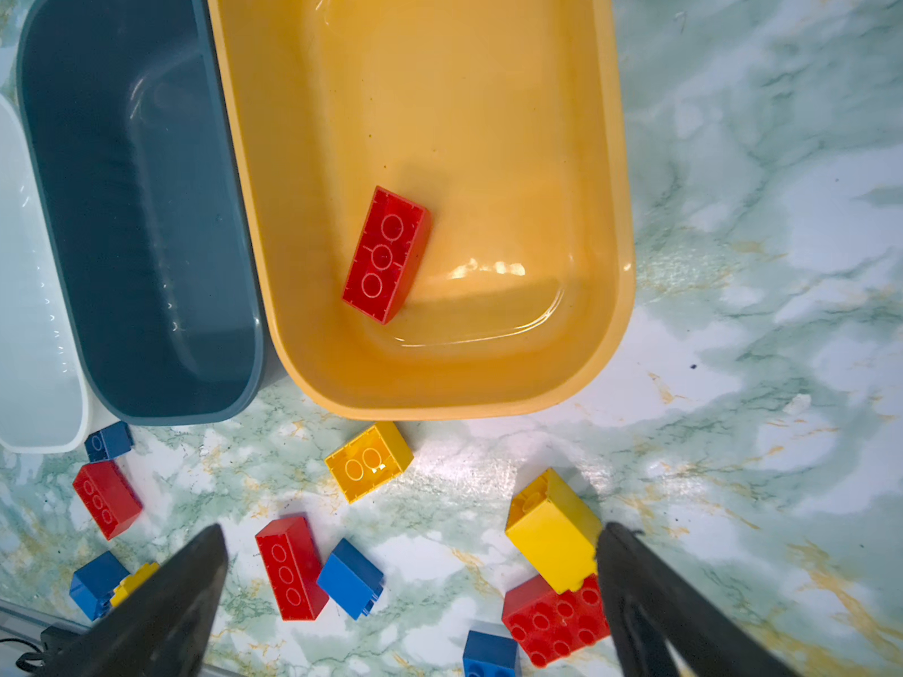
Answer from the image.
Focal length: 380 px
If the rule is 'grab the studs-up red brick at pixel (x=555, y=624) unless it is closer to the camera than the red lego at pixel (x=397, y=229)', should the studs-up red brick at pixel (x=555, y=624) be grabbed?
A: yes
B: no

B: no

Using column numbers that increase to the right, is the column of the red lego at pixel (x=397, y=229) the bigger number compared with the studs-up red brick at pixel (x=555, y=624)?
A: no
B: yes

A: no

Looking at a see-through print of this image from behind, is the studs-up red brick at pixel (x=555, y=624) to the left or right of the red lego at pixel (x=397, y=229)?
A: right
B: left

B: left

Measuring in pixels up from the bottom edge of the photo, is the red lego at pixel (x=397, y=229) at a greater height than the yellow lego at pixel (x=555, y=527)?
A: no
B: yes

B: yes

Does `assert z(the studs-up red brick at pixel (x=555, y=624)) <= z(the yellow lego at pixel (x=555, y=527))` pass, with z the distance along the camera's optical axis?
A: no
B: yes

B: yes

